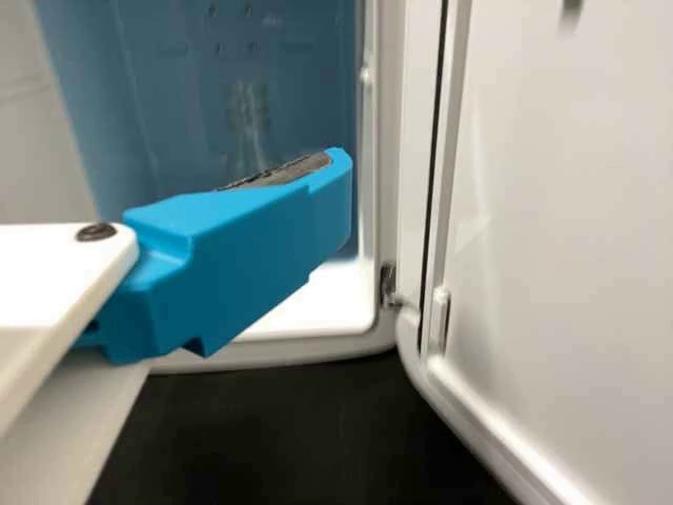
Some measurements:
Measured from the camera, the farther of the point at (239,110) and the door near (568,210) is the point at (239,110).
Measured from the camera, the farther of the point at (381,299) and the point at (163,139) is the point at (163,139).
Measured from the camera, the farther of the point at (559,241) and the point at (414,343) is the point at (414,343).
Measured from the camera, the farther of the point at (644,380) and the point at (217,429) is the point at (217,429).
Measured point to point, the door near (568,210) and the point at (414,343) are fourteen centimetres apart.
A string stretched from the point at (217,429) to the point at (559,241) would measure twenty-two centimetres.
